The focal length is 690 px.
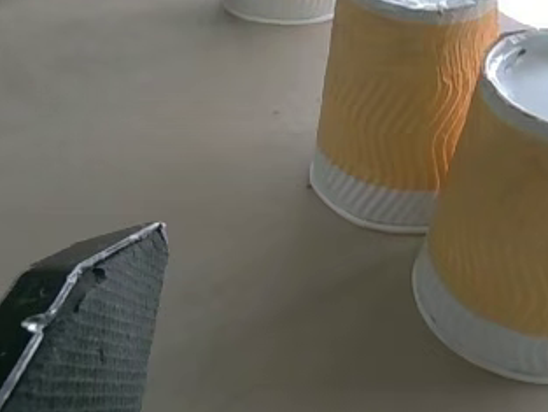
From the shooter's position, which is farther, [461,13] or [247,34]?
[247,34]

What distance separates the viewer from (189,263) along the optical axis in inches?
9.39

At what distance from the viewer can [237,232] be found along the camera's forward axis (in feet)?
0.82

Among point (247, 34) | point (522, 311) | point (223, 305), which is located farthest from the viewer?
point (247, 34)

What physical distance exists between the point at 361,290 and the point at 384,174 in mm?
41

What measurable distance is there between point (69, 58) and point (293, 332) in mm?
195

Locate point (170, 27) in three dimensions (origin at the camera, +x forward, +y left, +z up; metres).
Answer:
(0.366, 0.053, 0.094)

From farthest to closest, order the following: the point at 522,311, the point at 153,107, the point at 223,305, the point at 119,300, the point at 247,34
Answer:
the point at 247,34, the point at 153,107, the point at 223,305, the point at 522,311, the point at 119,300

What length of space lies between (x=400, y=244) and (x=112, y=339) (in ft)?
0.56

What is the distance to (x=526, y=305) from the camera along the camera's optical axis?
188mm

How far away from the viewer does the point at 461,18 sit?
0.678 ft

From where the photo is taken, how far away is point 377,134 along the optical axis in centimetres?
23.3

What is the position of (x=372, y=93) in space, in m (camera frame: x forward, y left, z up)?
(0.226, -0.033, 0.037)

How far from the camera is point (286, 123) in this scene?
30.1 centimetres

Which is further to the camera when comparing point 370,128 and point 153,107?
point 153,107

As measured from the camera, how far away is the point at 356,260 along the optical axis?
0.785 ft

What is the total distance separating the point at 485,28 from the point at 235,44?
0.17 metres

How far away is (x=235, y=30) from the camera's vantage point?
1.195 feet

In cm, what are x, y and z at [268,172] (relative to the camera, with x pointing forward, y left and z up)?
(27.5, 0.1, 1.3)

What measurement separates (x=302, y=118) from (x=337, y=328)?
0.12m

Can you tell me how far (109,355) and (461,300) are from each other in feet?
0.46

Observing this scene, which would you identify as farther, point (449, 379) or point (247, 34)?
point (247, 34)

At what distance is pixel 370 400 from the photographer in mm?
197
